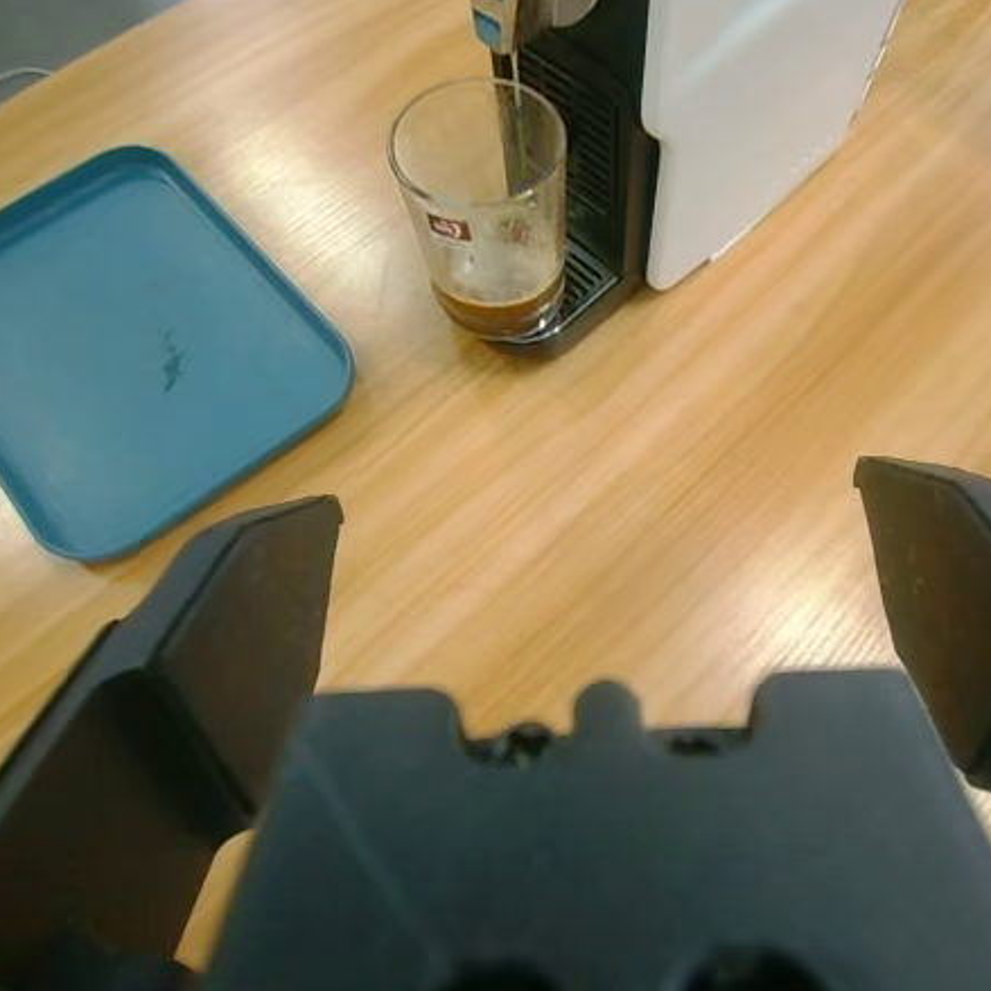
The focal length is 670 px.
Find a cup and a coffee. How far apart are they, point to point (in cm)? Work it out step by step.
Cup: pixel (479, 143), depth ≈ 29.9 cm
Coffee: pixel (506, 317), depth ≈ 32.2 cm
Difference in the image plane ≈ 7.0 cm
Depth difference = 32.2 - 29.9 = 2.3 cm
Distance = sqrt(difference in the image plane^2 + depth difference^2) = sqrt(7.0^2 + 2.3^2) = 7.4 cm
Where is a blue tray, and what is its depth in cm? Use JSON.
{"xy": [125, 355], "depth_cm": 35.6}
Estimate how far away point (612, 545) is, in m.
0.327
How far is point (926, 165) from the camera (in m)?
0.422
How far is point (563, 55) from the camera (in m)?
0.271
